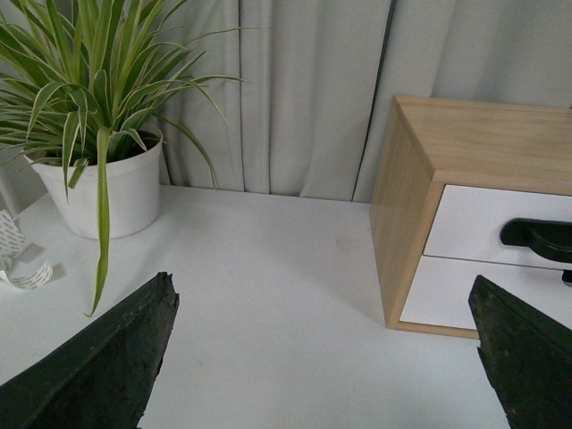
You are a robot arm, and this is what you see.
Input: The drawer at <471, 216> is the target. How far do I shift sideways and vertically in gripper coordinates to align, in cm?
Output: 15.9 centimetres right, 9.3 centimetres down.
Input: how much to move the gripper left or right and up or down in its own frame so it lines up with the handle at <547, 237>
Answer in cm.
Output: 21.9 centimetres right, 10.1 centimetres down.
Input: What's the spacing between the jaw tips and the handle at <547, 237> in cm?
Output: 30.1 centimetres.
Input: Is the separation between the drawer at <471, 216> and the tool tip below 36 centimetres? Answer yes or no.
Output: Yes.
